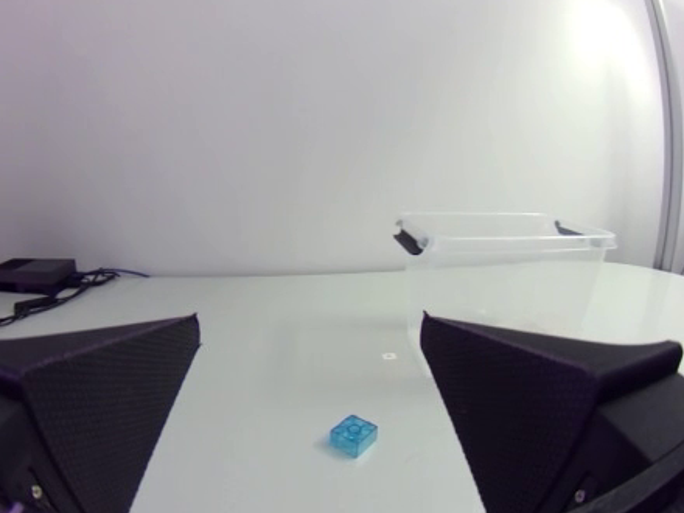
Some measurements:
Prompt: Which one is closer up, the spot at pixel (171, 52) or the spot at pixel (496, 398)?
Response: the spot at pixel (496, 398)

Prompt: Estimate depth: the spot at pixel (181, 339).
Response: 0.088m

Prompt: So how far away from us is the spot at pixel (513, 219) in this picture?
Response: 0.521m

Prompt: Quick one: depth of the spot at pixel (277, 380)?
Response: 0.404m

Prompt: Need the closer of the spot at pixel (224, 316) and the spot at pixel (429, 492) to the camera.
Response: the spot at pixel (429, 492)

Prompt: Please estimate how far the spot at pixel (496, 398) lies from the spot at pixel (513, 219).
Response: 0.523m

